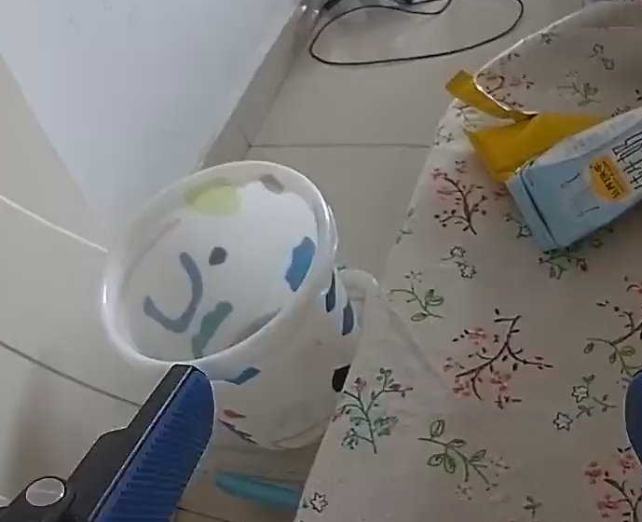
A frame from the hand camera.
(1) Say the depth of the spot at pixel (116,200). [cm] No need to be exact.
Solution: 68 centimeters
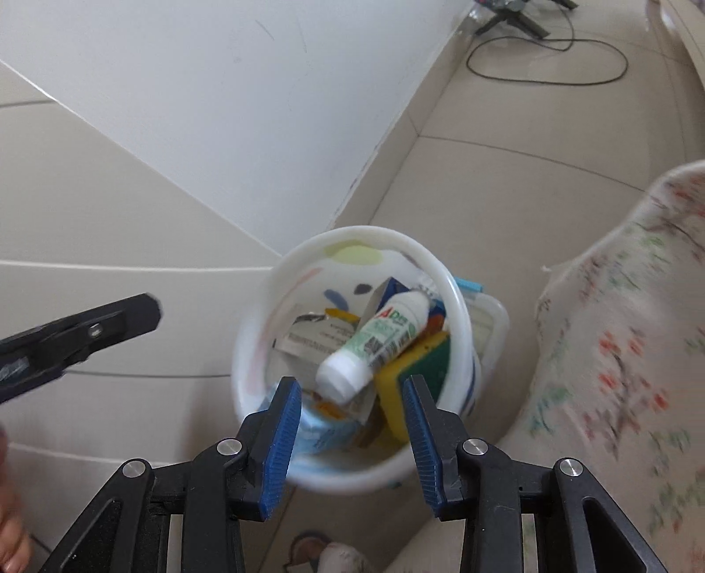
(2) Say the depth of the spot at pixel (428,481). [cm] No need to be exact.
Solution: 7 centimeters
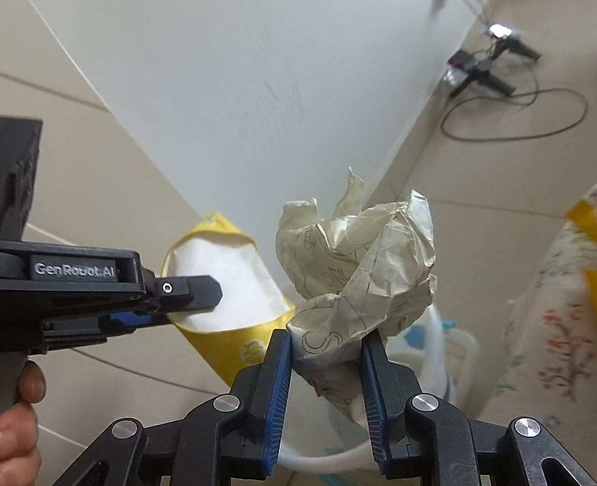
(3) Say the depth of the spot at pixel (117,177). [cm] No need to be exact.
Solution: 30 centimeters
